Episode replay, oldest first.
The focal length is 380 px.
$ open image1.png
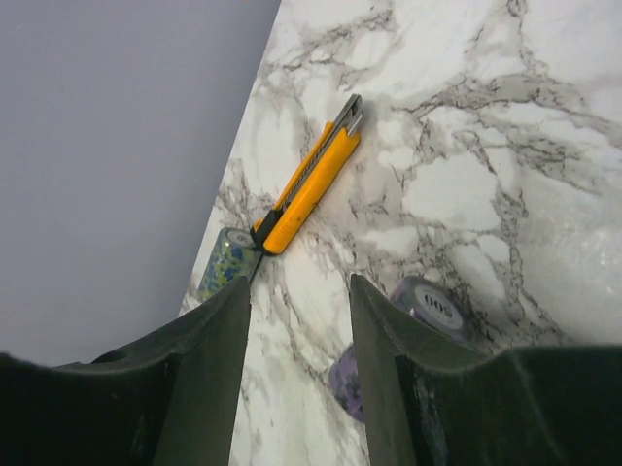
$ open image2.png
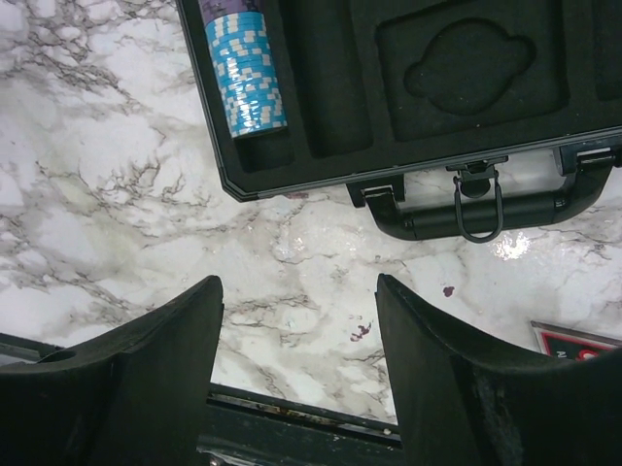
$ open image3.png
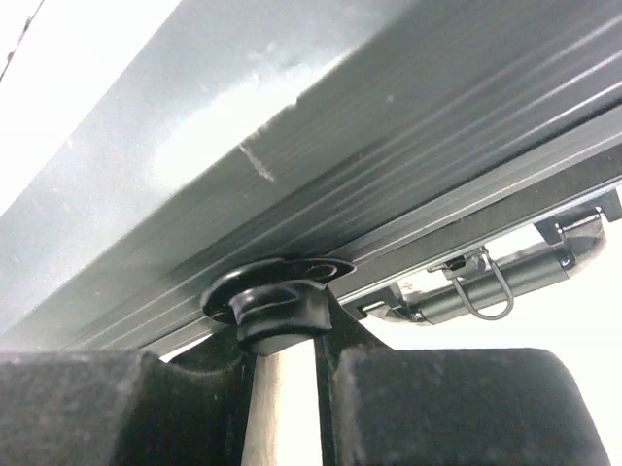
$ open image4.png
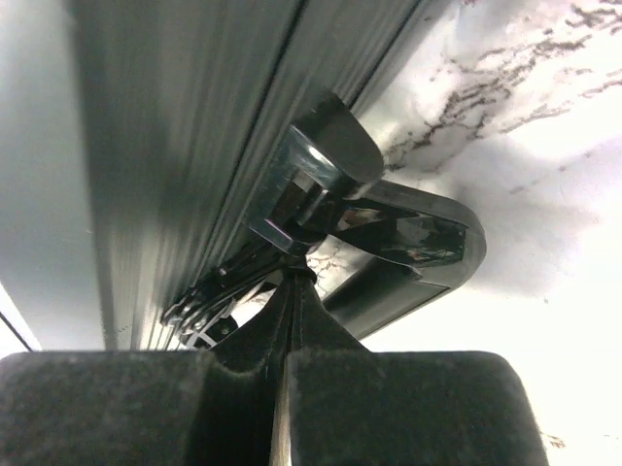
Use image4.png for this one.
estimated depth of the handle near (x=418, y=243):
11 cm
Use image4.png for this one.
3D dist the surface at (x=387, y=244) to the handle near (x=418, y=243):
1 cm
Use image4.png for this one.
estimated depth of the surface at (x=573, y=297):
11 cm
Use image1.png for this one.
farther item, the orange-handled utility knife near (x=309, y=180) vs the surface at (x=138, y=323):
The surface at (x=138, y=323)
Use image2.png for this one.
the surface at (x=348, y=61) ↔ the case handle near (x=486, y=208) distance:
13 cm
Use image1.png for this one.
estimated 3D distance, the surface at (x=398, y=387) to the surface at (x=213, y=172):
42 cm
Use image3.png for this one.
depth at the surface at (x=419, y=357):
3 cm
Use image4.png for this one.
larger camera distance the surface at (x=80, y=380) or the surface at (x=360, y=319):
The surface at (x=360, y=319)
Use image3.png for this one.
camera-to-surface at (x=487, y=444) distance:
3 cm
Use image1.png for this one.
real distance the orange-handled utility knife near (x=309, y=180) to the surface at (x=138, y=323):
35 cm
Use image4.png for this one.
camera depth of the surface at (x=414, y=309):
13 cm
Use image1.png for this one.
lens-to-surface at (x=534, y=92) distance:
17 cm
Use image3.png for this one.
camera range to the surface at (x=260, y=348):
9 cm
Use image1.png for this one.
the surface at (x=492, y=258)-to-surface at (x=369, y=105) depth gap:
8 cm
